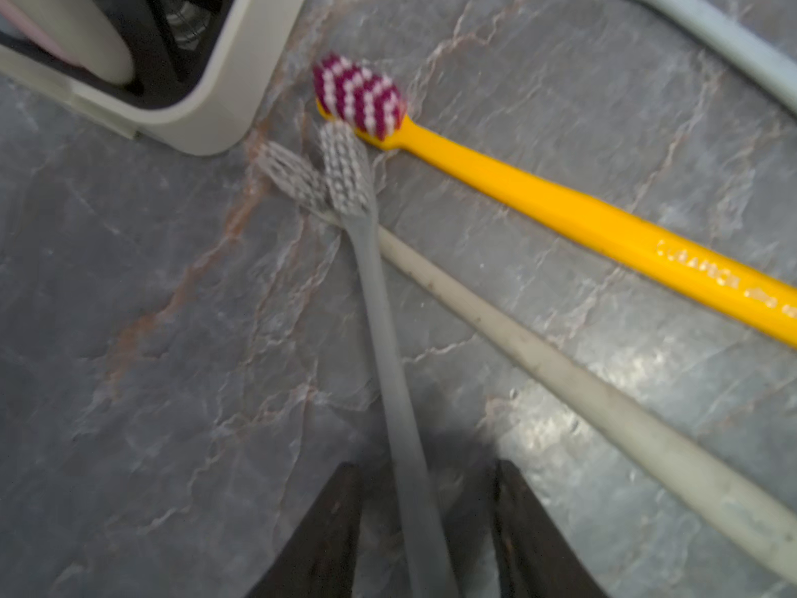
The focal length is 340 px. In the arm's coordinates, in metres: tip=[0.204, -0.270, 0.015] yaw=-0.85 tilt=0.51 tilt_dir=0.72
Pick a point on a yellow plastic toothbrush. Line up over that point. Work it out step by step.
Yellow plastic toothbrush: at (612, 235)
Going straight down, the gripper lands at: (417, 481)
Gap right in the image ~ 0.052 m
Gap up in the image ~ 0.062 m
Image right, in the arm's axes = (cos(yaw), sin(yaw)) = (cos(-0.85), sin(-0.85)) = (0.660, -0.751)
Image up, in the arm's axes = (-sin(yaw), cos(yaw)) = (0.751, 0.660)
Move = gap right * image right + gap up * image up = 0.052 * (0.660, -0.751) + 0.062 * (0.751, 0.660) = (0.081, 0.002) m
Target = tip + move = (0.204, -0.270) + (0.081, 0.002) = (0.285, -0.268) m
Distance to move = sqrt(0.081**2 + 0.002**2) = 0.081 m
Lined up before moving (within 0.02 m)? 0.081 >= 0.02, so no
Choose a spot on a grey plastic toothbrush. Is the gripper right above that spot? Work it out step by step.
Grey plastic toothbrush: at (383, 326)
Going straight down, the gripper lands at: (417, 481)
Gap right in the image ~ -0.010 m
Gap up in the image ~ 0.040 m
Image right, in the arm's axes = (cos(yaw), sin(yaw)) = (cos(-0.85), sin(-0.85)) = (0.660, -0.751)
Image up, in the arm's axes = (-sin(yaw), cos(yaw)) = (0.751, 0.660)
Move = gap right * image right + gap up * image up = -0.010 * (0.660, -0.751) + 0.040 * (0.751, 0.660) = (0.023, 0.034) m
Target = tip + move = (0.204, -0.270) + (0.023, 0.034) = (0.227, -0.236) m
Distance to move = sqrt(0.023**2 + 0.034**2) = 0.041 m
Lined up (within 0.02 m)? 0.041 >= 0.02, so no
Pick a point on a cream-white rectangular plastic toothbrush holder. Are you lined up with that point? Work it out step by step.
Cream-white rectangular plastic toothbrush holder: at (241, 92)
Going straight down, the gripper lands at: (417, 481)
Gap right in the image ~ -0.047 m
Gap up in the image ~ 0.098 m
Image right, in the arm's axes = (cos(yaw), sin(yaw)) = (cos(-0.85), sin(-0.85)) = (0.660, -0.751)
Image up, in the arm's axes = (-sin(yaw), cos(yaw)) = (0.751, 0.660)
Move = gap right * image right + gap up * image up = -0.047 * (0.660, -0.751) + 0.098 * (0.751, 0.660) = (0.043, 0.100) m
Target = tip + move = (0.204, -0.270) + (0.043, 0.100) = (0.247, -0.170) m
Distance to move = sqrt(0.043**2 + 0.100**2) = 0.109 m
Lined up (within 0.02 m)? 0.109 >= 0.02, so no
